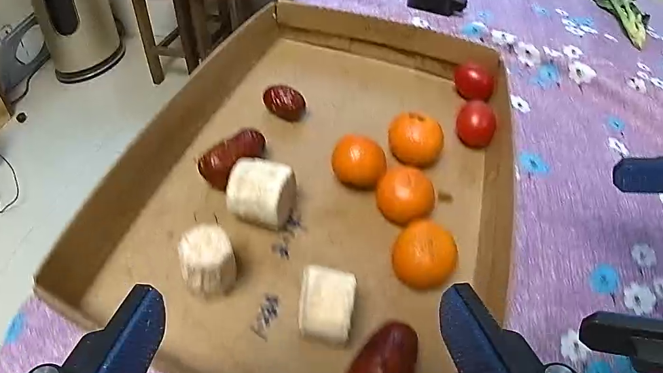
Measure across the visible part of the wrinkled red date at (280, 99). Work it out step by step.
Physical size ≈ 3.2 cm
Edges: (264, 91), (305, 112)
Size in pixels = √((305 − 264)² + (112 − 91)²) = 46 px
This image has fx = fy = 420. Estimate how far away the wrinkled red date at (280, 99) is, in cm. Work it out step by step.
Distance from the camera = focal length × physical size ÷ size in pixels = 420 × 3.2 ÷ 46 = 29.2 cm
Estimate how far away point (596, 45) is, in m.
0.405
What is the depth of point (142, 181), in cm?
23.4
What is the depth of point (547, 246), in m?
0.224
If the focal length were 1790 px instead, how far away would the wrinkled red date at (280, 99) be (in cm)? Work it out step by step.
Distance from the camera = focal length × physical size ÷ size in pixels = 1790 × 3.2 ÷ 46 = 124.5 cm
